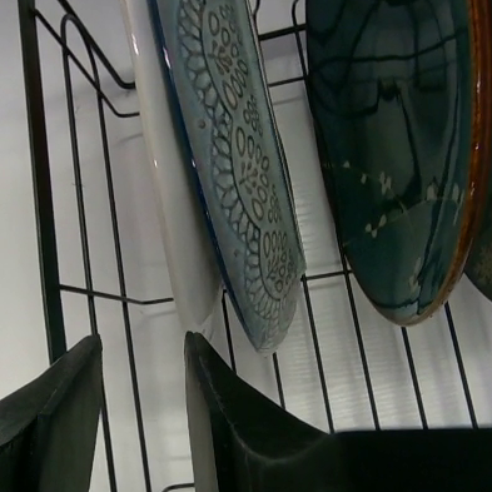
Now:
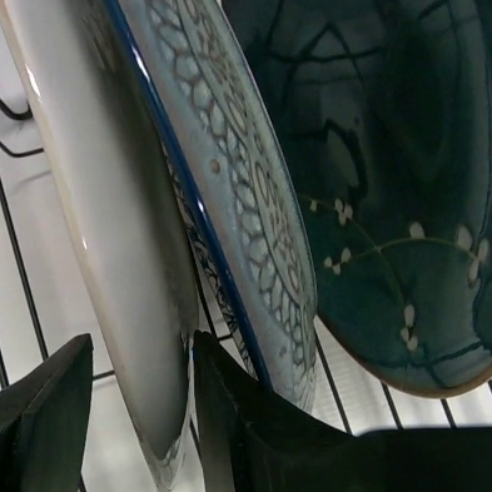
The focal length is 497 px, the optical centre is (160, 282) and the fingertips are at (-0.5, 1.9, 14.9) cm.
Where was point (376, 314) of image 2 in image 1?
[395, 267]
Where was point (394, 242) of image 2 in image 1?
[417, 205]
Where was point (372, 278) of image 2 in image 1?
[398, 237]
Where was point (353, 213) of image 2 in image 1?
[391, 183]
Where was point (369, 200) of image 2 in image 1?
[408, 172]
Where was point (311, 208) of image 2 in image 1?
[361, 181]
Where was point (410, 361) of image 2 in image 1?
[409, 300]
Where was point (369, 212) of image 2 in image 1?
[404, 181]
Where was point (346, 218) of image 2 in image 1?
[386, 188]
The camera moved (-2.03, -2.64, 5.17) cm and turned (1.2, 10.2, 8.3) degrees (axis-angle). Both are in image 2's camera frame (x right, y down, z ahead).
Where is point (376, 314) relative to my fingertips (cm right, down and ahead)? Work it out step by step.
Same point in image 1: (395, 267)
Lens distortion: small
Corrected for the turn = (395, 267) rotated by (-1.2, -10.2, -8.3) degrees = (291, 253)
Disparity in x = 291 - 376 = -85 px
Pixels from centre = 291 - 160 = 131 px
Depth = (focal length * move right - pixels from centre * move ahead) / disparity = (497 * (-2.03) - 131 * 5.17) / (-85) = (-1008.91 - 677.27) / (-85) = -1686.18 / (-85) = 19.8 cm
Right of the camera = (x - centre x) * depth / focal length = (376 - 160) * 19.8 / 497 = 8.6 cm
Down from the camera = (y - centre y) * depth / focal length = (314 - 282) * 19.8 / 497 = 1.3 cm
From the fingertips = (right, down, depth) - fingertips = (8.6, 1.3, 19.8) - (-0.5, 1.9, 14.9) = (9.1, -0.6, 4.9) cm
Would closing now pinch that exact spot? no
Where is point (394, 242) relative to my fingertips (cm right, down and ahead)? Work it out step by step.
Same point in image 1: (417, 205)
Lens distortion: small
Corrected for the turn = (417, 205) rotated by (-1.2, -10.2, -8.3) degrees = (301, 193)
Disparity in x = 301 - 394 = -93 px
Pixels from centre = 301 - 160 = 141 px
Depth = (focal length * move right - pixels from centre * move ahead) / disparity = (497 * (-2.03) - 141 * 5.17) / (-93) = (-1008.91 - 728.97) / (-93) = -1737.88 / (-93) = 18.7 cm
Right of the camera = (x - centre x) * depth / focal length = (394 - 160) * 18.7 / 497 = 8.8 cm
Down from the camera = (y - centre y) * depth / focal length = (242 - 282) * 18.7 / 497 = -1.5 cm
From the fingertips = (right, down, depth) - fingertips = (8.8, -1.5, 18.7) - (-0.5, 1.9, 14.9) = (9.3, -3.4, 3.8) cm
Would closing now pinch that exact spot? no
